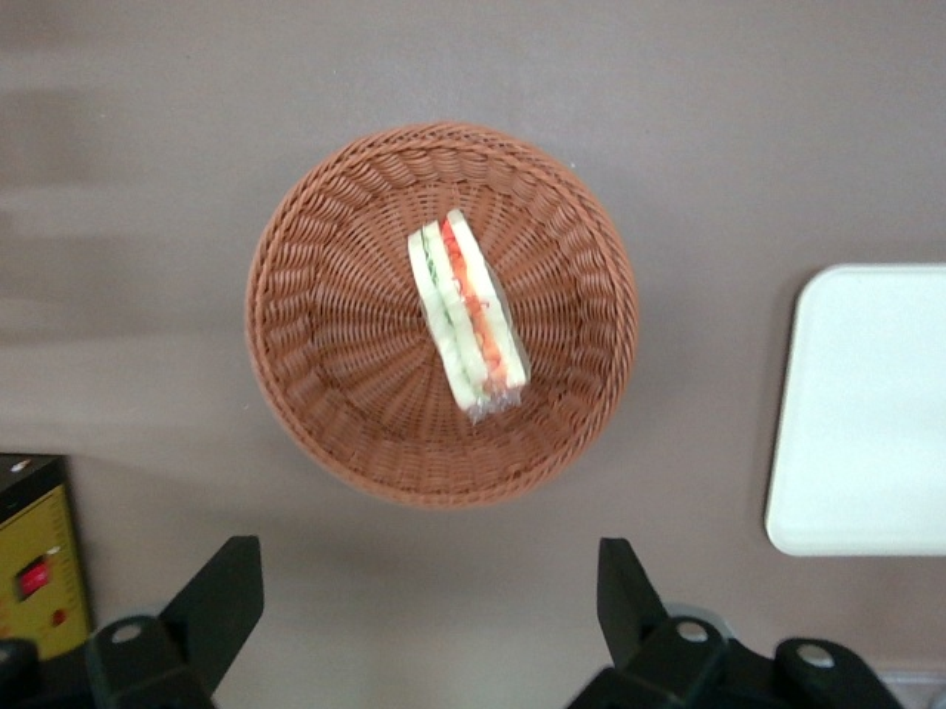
how far till the fingertips are even with the basket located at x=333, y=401
(Unit: centimetres)
Answer: 32.0 centimeters
Would you say the basket is left or right of the gripper?
Answer: Left
